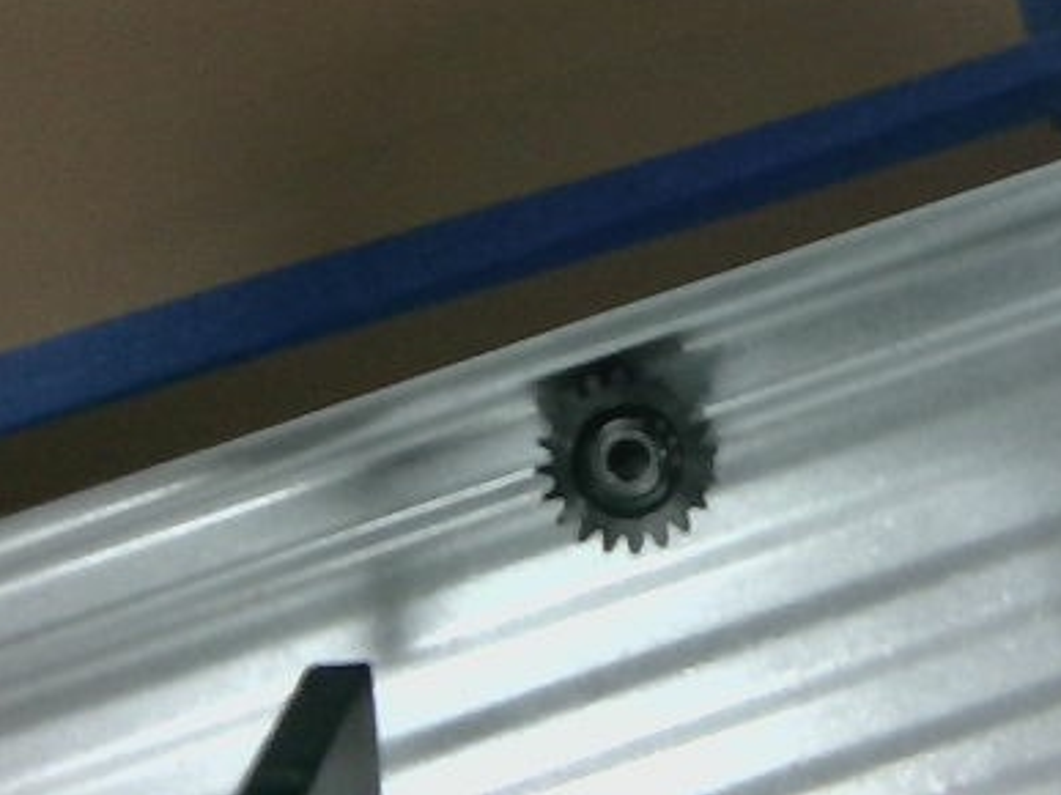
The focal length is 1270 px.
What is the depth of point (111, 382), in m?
0.162
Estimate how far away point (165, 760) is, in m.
0.160
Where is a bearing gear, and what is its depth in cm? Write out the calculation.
Pixel: (634, 453)
Edges: (548, 450), (712, 463)
Size in the image = √((712 - 548)² + (463 - 450)²) = 165 px
Real size ≈ 2.1 cm
Distance = focal length × real size / size in the image = 1270 × 2.1 / 165 = 16.2 cm
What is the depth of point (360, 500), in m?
0.160
